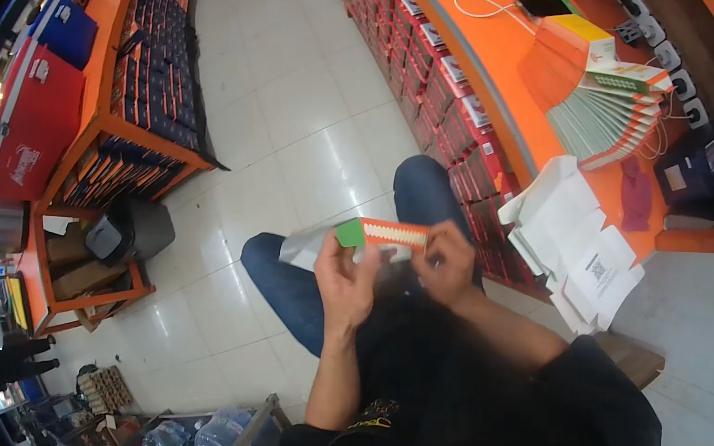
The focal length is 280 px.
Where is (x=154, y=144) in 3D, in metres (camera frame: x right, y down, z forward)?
(-0.841, -0.316, 0.915)

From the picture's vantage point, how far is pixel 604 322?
34.2 centimetres

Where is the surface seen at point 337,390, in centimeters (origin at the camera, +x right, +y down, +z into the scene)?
(-3.2, 22.4, 33.4)

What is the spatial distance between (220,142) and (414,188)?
3.830 feet

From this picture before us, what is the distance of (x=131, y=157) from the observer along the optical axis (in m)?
0.876

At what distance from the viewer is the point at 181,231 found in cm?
132.5

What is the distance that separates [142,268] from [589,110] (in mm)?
1948

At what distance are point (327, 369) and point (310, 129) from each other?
45.51 inches

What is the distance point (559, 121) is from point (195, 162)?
138.7 centimetres

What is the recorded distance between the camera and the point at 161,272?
4.325 ft

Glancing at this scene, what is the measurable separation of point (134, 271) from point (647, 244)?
217.1cm

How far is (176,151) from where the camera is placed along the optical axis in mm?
1051

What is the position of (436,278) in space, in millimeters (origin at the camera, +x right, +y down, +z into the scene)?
(106, 74, 363)

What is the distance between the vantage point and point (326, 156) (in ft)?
4.293

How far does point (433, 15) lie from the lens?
0.467m

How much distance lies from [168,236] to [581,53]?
177.7 centimetres

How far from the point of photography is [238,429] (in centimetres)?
94.5

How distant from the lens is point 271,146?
1.292 meters
